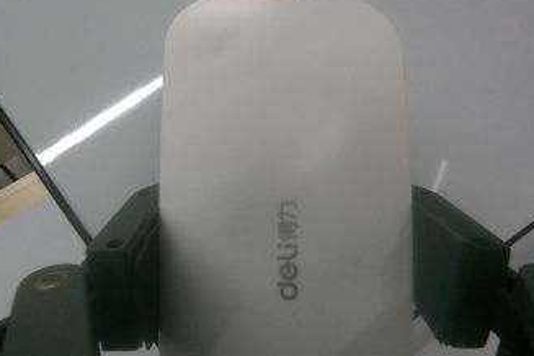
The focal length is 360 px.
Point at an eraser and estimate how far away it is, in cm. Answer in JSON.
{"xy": [284, 191], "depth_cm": 8.6}
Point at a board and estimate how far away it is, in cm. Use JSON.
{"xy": [489, 87], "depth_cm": 15.5}
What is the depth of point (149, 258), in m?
0.079
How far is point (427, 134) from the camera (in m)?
0.151
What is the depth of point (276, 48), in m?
0.089
